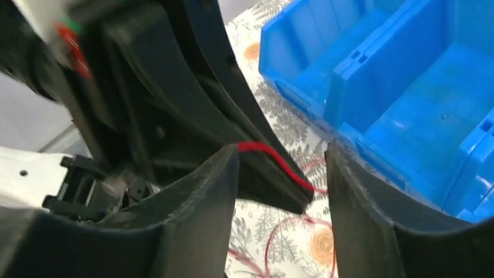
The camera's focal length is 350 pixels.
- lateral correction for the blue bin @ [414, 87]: right
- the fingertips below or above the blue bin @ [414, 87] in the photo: below
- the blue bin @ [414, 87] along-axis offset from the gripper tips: 9.5 in
